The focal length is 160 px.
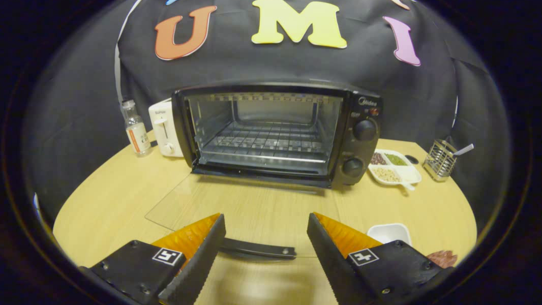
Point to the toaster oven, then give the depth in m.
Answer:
(277, 133), 0.405 m

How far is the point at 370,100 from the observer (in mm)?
182

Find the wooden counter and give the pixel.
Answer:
(112, 207)

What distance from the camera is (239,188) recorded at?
0.295m

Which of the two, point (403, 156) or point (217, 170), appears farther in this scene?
point (403, 156)

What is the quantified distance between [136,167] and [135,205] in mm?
192

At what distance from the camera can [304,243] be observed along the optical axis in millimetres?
180

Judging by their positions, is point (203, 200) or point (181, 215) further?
point (203, 200)

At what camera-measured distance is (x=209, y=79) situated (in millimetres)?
537

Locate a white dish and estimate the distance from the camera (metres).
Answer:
[389,232], 0.143 metres

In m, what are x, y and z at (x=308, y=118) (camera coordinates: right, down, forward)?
(0.105, -0.109, 0.443)

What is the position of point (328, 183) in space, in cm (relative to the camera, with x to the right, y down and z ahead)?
(9.8, 6.0, 26.4)

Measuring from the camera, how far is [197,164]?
304 mm

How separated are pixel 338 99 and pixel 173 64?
68.3 centimetres

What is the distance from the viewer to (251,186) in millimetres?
301

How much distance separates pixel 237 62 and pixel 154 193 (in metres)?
0.550

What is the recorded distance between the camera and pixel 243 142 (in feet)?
1.199

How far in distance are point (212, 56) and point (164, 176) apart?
52.1 cm

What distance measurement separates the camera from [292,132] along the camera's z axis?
0.408 meters

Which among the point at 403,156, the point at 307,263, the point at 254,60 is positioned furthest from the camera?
the point at 254,60
